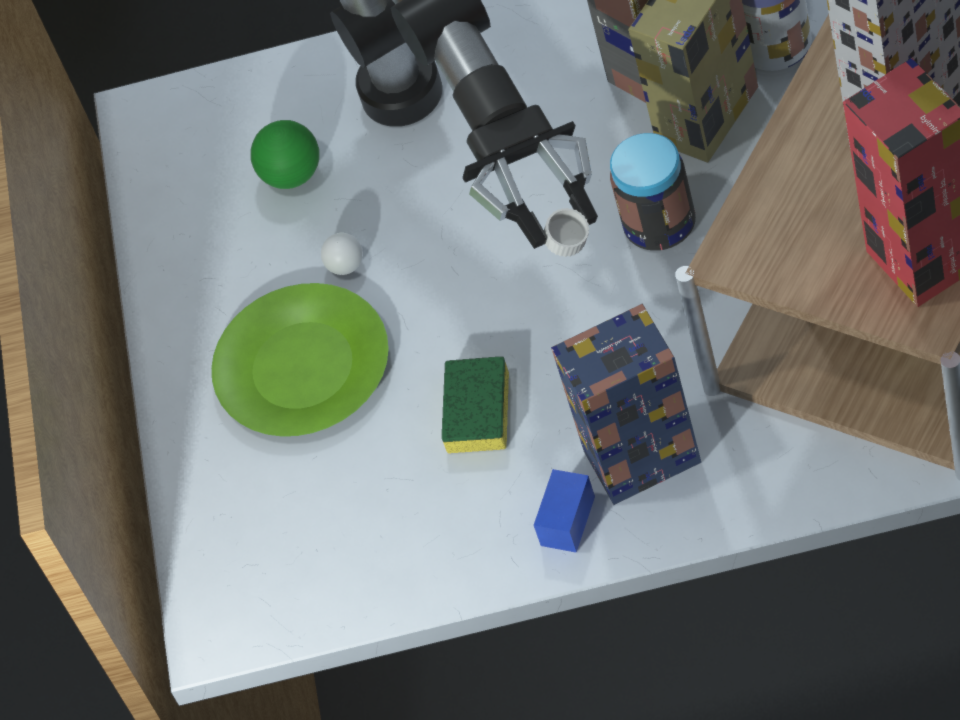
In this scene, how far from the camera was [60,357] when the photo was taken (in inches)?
111.08

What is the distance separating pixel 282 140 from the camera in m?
3.071

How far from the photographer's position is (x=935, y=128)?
2524mm

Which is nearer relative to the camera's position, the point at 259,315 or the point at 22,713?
the point at 259,315

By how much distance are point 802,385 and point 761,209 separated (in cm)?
18.8

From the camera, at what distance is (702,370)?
2.869 metres

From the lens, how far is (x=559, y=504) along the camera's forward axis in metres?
2.828

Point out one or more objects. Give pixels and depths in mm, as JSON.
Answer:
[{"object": "plate", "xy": [299, 359], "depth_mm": 3005}, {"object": "ball", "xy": [284, 154], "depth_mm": 3070}]

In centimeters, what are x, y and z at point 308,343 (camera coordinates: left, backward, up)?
(16.0, -301.3, 1.5)

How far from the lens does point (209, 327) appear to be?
3.050 m

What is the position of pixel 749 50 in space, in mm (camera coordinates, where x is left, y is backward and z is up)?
(-254, -3030, 291)

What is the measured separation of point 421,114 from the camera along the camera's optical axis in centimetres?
312.6

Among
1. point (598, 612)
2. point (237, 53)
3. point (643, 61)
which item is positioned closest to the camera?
point (643, 61)

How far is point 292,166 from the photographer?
10.084 ft

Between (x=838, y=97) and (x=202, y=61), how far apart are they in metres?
1.793

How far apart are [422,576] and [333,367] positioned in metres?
0.245

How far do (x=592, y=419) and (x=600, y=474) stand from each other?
0.115m

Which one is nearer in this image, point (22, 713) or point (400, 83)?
point (400, 83)
